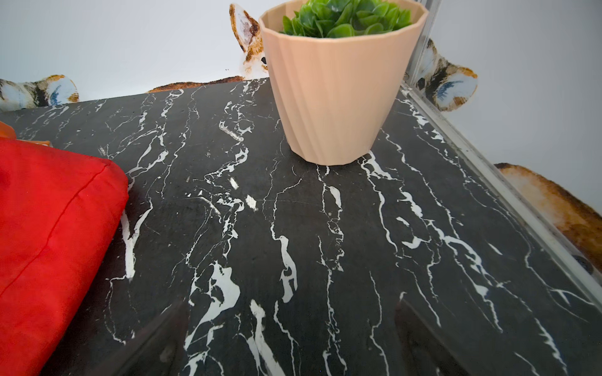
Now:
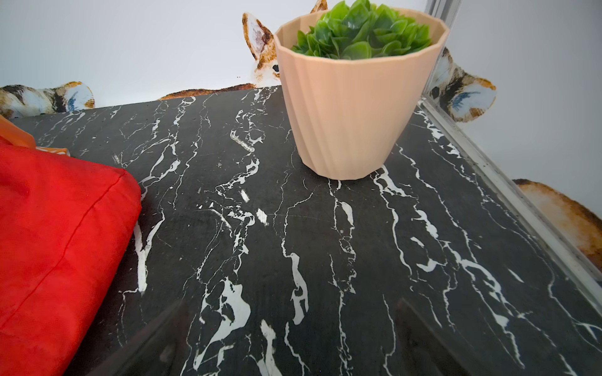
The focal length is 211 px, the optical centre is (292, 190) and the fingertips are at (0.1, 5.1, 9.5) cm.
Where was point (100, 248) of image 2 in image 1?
[85, 235]
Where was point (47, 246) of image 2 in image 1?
[30, 234]
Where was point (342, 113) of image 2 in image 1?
[326, 95]
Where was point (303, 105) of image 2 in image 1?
[289, 87]
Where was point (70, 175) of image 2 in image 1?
[53, 165]
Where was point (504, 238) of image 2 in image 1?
[484, 215]
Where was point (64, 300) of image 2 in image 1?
[48, 287]
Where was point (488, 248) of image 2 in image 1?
[469, 225]
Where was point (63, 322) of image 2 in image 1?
[47, 309]
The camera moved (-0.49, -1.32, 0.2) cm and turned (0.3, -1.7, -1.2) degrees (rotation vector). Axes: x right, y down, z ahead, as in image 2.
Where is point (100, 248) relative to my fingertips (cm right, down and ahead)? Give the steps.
Match in image 1: (85, 235)
Lens distortion: small
With the camera's turn undone = (85, 235) rotated by (-0.3, 1.7, 1.2) degrees = (96, 231)
Disparity in y = 231 - 248 = -17 px
Pixels from centre = 231 - 190 = 41 px
Depth = (focal length * move down - pixels from centre * move ahead) / disparity = (211 * (-1.32) - 41 * 0.2) / (-17) = (-278.52 - 8.2) / (-17) = -286.72 / (-17) = 16.9 cm
Right of the camera ≈ -15.4 cm
Down from the camera ≈ 4.3 cm
Offset = (right, down, depth) - fingertips = (-15.4, 4.3, 16.9) - (0.1, 5.1, 9.5) = (-15.5, -0.8, 7.4) cm
Between the fingers? no
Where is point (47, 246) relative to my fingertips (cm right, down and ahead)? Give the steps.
Match in image 1: (30, 234)
Lens distortion: small
With the camera's turn undone = (30, 234) rotated by (-0.3, 1.7, 1.2) degrees = (44, 228)
Disparity in y = 228 - 246 = -18 px
Pixels from centre = 228 - 190 = 38 px
Depth = (focal length * move down - pixels from centre * move ahead) / disparity = (211 * (-1.32) - 38 * 0.2) / (-18) = (-278.52 - 7.6) / (-18) = -286.12 / (-18) = 15.9 cm
Right of the camera ≈ -18.5 cm
Down from the camera ≈ 4.0 cm
Offset = (right, down, depth) - fingertips = (-18.5, 4.0, 15.9) - (0.1, 5.1, 9.5) = (-18.6, -1.1, 6.4) cm
Between the fingers? no
